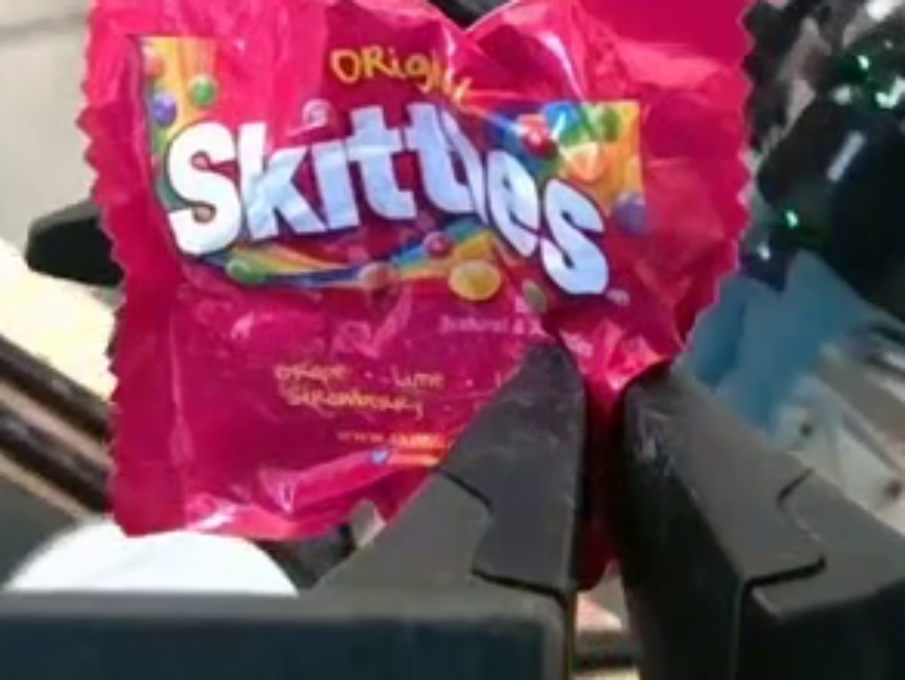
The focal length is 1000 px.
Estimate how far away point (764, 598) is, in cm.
5.9
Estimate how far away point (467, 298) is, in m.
0.115
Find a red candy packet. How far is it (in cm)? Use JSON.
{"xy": [406, 190], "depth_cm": 11.4}
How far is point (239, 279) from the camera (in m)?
0.118
